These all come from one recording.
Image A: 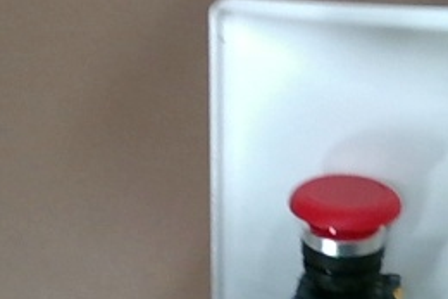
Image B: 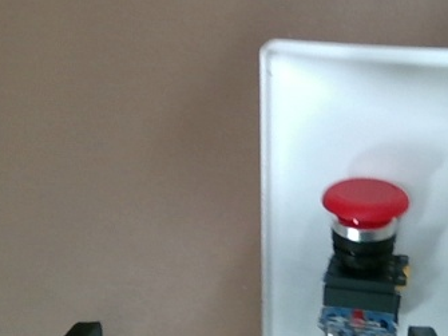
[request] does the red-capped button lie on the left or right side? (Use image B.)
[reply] Right.
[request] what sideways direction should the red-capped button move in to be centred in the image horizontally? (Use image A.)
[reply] Left.
